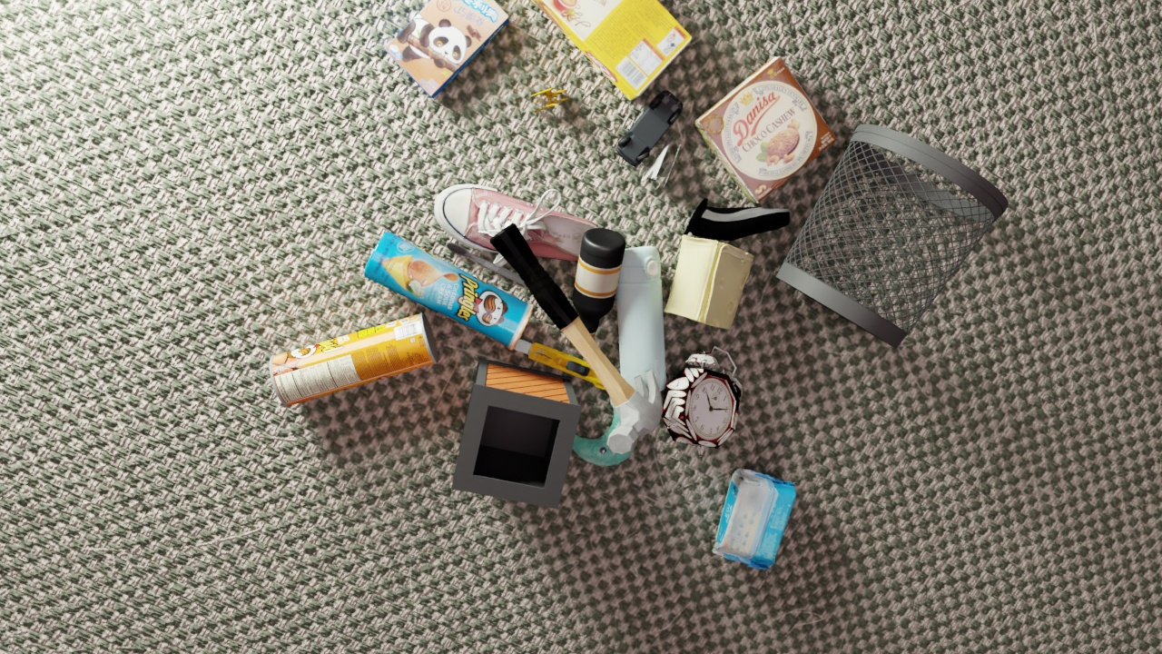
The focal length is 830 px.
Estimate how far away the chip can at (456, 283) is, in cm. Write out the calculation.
Edge pixels: (372, 251), (525, 328)
Real span across the line of sight ≈ 23.6 cm
Apparent span = sqrt((525 - 372)^2 + (328 - 251)^2) = 171 px
Depth = focal length * real span / apparent span = 830 * 23.6 / 171 = 114.5 cm
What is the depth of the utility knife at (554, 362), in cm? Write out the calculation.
Edge pixels: (516, 343), (598, 378)
Real span across the line of sight ≈ 13.1 cm
Apparent span = sqrt((598 - 516)^2 + (378 - 343)^2) = 89 px
Depth = focal length * real span / apparent span = 830 * 13.1 / 89 = 122.2 cm
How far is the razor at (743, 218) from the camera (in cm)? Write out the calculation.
Edge pixels: (693, 211), (788, 224)
Real span across the line of sight ≈ 13.7 cm
Apparent span = sqrt((788 - 693)^2 + (224 - 211)^2) = 96 px
Depth = focal length * real span / apparent span = 830 * 13.7 / 96 = 118.4 cm
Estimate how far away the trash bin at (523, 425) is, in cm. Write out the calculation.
Edge pixels: (533, 369), (506, 499)
Real span across the line of sight ≈ 18.2 cm
Apparent span = sqrt((533 - 506)^2 + (499 - 369)^2) = 133 px
Depth = focal length * real span / apparent span = 830 * 18.2 / 133 = 113.6 cm
